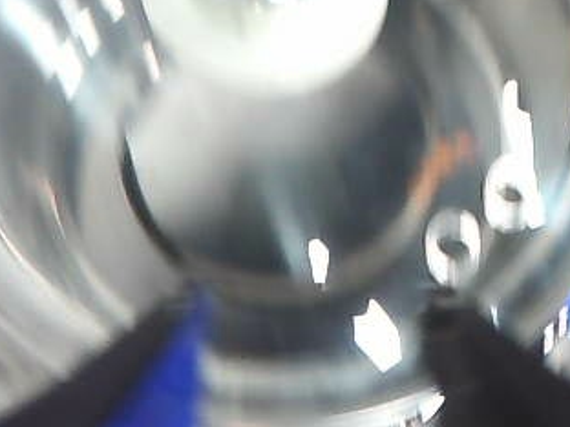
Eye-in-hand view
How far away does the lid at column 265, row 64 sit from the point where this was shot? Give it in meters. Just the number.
0.224
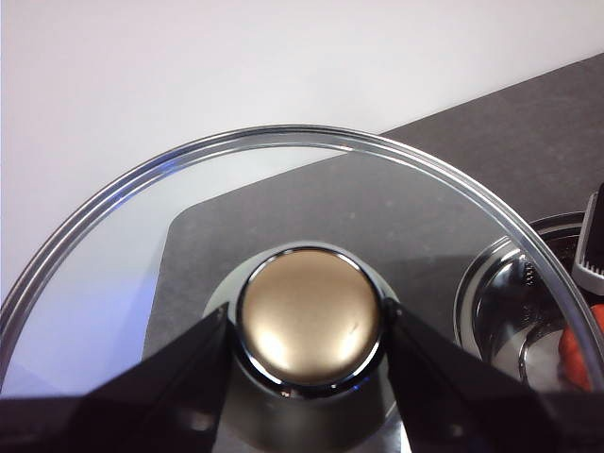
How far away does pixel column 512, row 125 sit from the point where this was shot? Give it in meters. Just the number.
0.746
